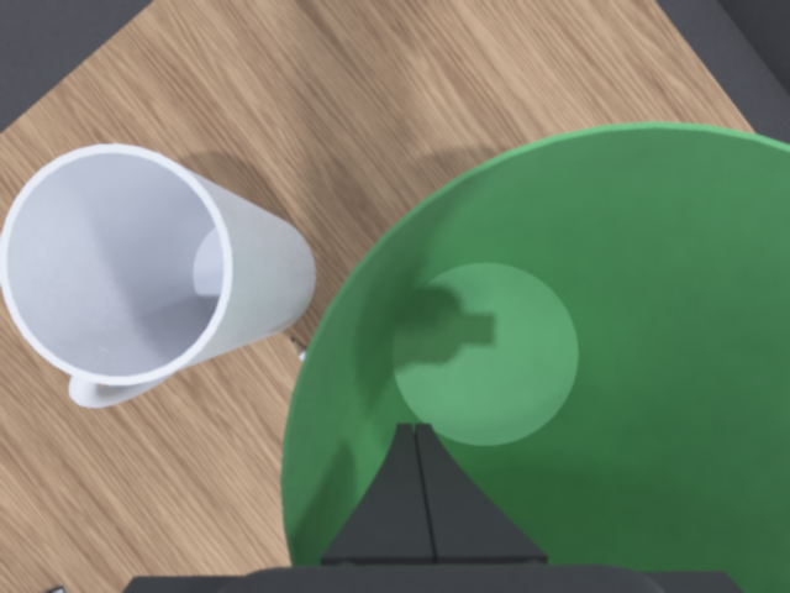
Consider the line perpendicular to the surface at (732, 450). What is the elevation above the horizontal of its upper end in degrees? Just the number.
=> 3
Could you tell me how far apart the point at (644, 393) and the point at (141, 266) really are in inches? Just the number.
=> 11
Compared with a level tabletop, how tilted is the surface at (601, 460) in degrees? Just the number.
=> 77
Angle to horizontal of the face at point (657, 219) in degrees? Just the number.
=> 87
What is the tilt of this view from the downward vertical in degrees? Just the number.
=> 3
